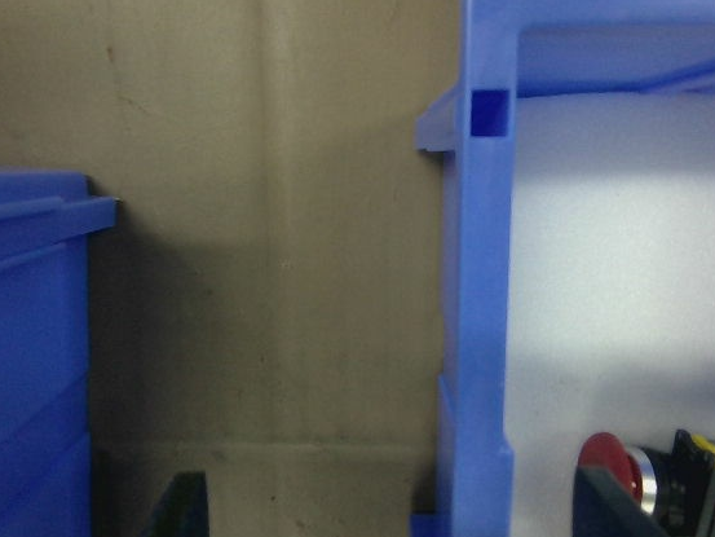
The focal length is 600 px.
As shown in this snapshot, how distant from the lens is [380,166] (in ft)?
0.829

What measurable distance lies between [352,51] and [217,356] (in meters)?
0.144

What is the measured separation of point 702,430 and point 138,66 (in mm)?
282

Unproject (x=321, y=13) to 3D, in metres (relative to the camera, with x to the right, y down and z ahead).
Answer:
(-0.015, -0.104, 0.242)

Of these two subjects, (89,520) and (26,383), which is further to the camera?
(89,520)

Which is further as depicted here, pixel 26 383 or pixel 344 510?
pixel 344 510

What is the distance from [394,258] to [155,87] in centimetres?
12.4

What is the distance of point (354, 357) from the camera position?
266mm

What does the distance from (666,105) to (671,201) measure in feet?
0.123

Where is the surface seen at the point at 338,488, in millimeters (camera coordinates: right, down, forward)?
(-9, 100, 273)

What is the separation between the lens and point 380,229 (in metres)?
0.257

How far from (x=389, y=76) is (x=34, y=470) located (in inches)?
8.10

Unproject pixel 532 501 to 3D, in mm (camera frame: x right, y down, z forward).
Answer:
(77, 102, 265)

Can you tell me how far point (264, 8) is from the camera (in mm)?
243

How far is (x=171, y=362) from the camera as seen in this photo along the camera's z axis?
0.881 ft

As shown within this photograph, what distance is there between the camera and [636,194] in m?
0.241

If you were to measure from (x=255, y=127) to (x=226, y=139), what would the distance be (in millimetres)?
13

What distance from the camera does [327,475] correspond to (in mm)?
272

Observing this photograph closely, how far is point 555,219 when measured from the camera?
0.243 meters

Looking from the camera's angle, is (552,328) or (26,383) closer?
(26,383)

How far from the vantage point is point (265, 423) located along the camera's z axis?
270 millimetres
